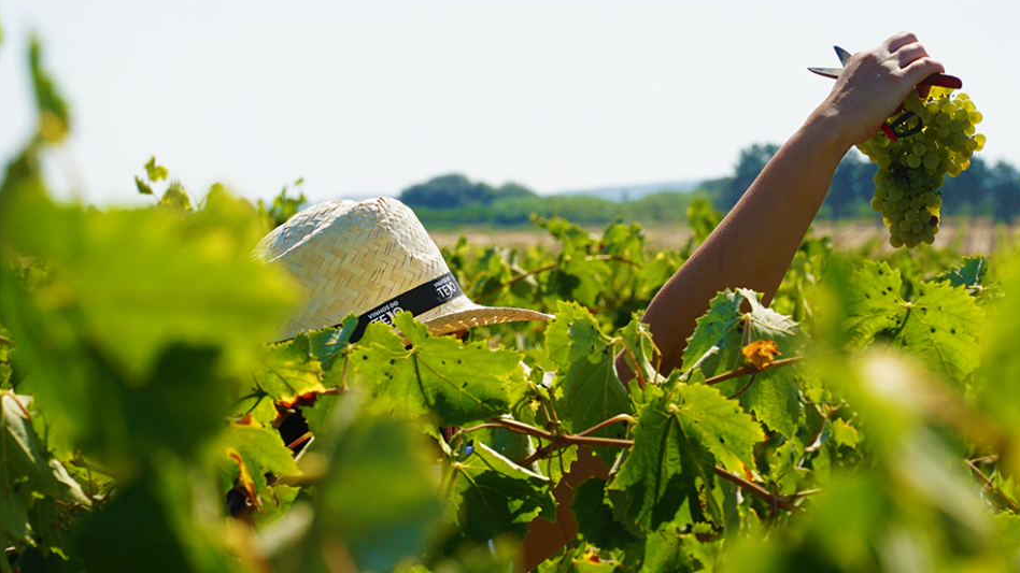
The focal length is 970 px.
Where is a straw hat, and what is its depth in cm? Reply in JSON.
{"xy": [372, 269], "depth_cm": 110.1}
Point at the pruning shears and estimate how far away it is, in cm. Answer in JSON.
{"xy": [908, 116], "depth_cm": 92.2}
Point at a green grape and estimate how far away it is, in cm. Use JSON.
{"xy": [922, 165], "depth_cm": 86.5}
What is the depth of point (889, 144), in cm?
91.5
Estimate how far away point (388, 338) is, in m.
0.609
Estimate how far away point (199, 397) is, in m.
0.331
